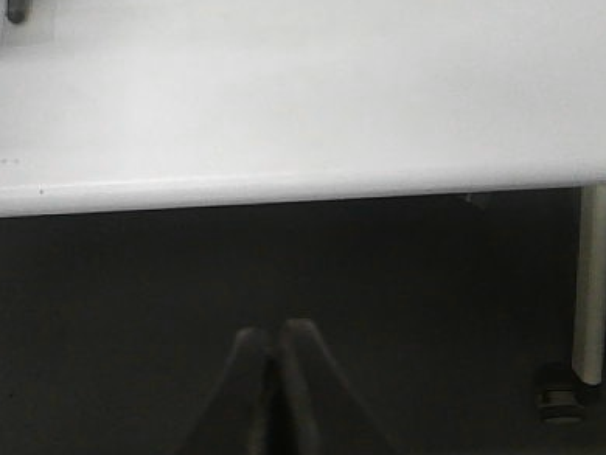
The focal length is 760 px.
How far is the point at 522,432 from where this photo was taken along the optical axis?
1092 millimetres

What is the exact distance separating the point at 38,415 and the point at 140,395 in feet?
0.490

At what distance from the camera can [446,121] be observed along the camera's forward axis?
0.413 metres

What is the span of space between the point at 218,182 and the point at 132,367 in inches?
31.48

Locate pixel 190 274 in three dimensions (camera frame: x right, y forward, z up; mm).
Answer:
(-174, 1181, -72)

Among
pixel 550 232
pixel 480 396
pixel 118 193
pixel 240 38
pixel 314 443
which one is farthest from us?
pixel 550 232

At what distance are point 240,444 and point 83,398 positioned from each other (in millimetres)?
1110

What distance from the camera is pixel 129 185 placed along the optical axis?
1.300ft

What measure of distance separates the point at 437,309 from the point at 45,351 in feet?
1.926

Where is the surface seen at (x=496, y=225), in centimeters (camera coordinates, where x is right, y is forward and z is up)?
(30.0, 121.0, 0.3)

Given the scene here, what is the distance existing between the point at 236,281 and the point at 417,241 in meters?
0.286

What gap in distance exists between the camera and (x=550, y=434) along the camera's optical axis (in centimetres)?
109.0

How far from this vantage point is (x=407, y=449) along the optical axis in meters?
1.087

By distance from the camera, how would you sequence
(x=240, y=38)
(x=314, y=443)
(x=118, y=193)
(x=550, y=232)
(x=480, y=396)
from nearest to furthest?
(x=314, y=443)
(x=118, y=193)
(x=240, y=38)
(x=480, y=396)
(x=550, y=232)

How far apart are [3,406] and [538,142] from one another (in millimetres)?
954

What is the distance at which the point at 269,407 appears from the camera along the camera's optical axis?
0.293 feet

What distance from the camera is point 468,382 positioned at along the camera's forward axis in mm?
1118

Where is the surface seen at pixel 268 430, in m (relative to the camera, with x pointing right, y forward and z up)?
(-0.004, 0.086, -0.022)

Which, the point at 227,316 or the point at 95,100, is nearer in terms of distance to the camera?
the point at 95,100

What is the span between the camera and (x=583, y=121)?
415mm

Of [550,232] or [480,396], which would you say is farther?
[550,232]

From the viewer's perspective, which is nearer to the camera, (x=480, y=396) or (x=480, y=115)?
(x=480, y=115)

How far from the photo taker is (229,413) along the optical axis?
3.43 inches
